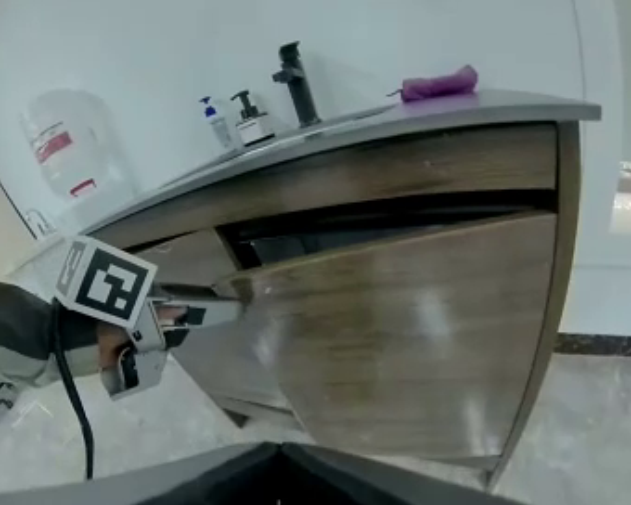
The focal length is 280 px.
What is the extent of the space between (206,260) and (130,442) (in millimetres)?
988

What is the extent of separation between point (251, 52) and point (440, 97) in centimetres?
46.8

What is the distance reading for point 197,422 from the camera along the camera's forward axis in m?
0.844

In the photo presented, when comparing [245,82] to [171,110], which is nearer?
[245,82]

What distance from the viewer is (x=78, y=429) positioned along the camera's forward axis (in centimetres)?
88.3

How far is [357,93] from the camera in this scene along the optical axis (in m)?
0.633

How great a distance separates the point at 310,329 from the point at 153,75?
3.061 ft

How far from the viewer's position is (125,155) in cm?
97.7

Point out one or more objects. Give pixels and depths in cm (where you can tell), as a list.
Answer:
- faucet [292,82]
- ajar door [411,331]: 30.1 cm

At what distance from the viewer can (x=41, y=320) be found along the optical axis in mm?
177

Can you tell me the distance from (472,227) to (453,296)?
2.86 inches

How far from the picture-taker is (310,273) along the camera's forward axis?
0.977ft

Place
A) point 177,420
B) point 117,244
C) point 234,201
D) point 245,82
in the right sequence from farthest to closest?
point 177,420, point 245,82, point 117,244, point 234,201

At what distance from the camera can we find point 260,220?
14.47 inches

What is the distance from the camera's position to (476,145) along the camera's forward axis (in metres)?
0.212

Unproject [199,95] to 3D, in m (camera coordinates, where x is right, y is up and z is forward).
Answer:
(-0.324, 0.472, 0.752)

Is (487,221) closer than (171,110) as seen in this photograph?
Yes

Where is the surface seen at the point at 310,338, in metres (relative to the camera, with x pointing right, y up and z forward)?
(-0.005, -0.109, 0.344)
